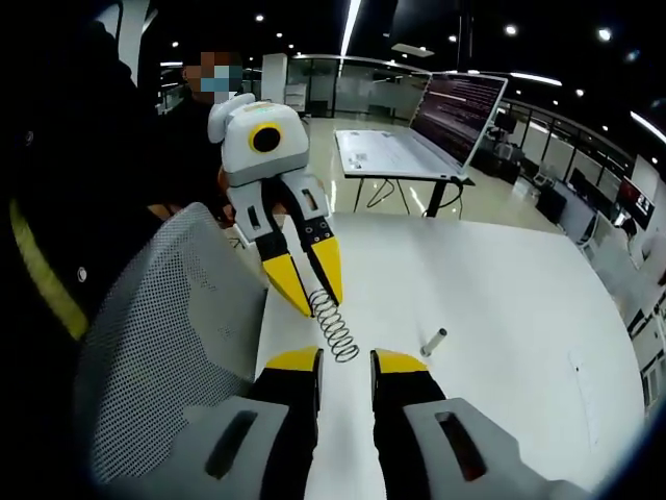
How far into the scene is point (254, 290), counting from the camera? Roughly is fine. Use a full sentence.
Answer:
From the lens, point (254, 290) is about 0.31 m away.
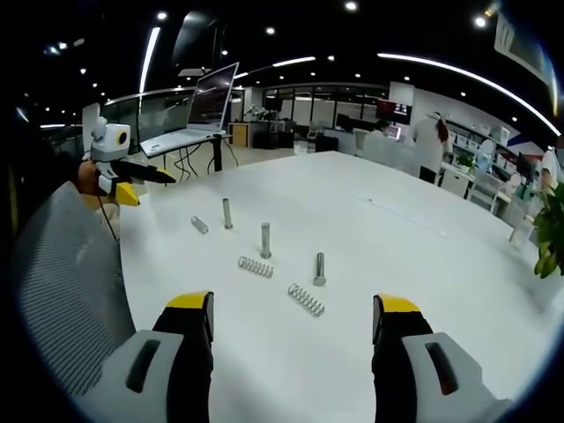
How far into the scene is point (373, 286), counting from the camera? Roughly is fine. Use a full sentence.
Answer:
From the lens, point (373, 286) is about 0.24 m away.
